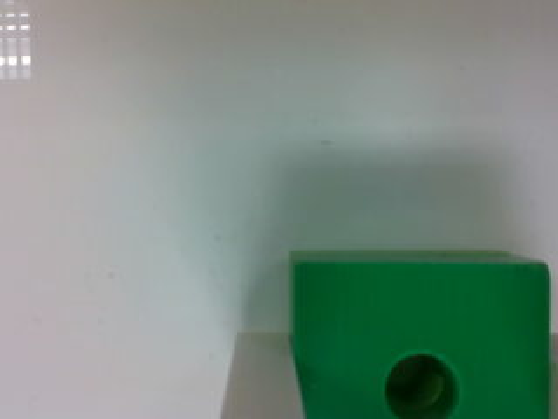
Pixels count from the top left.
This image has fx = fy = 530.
Question: Can you measure the surface at (175, 393) to the surface at (272, 278) (metres)?
Answer: Approximately 0.04 m.

Question: How far is the surface at (374, 332) from the surface at (102, 171) (metres)?
Answer: Roughly 0.08 m in a straight line.

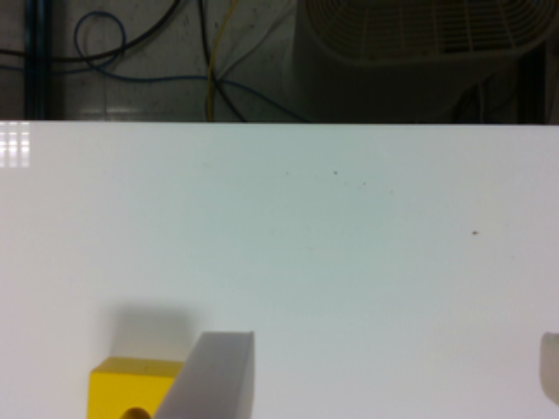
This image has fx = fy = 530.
Question: Can you measure the surface at (51, 79) to the surface at (114, 261) (metres)?
Answer: Approximately 1.14 m.

Question: How far is the surface at (103, 245) from the surface at (289, 41) (metres)?
Answer: Roughly 1.09 m in a straight line.

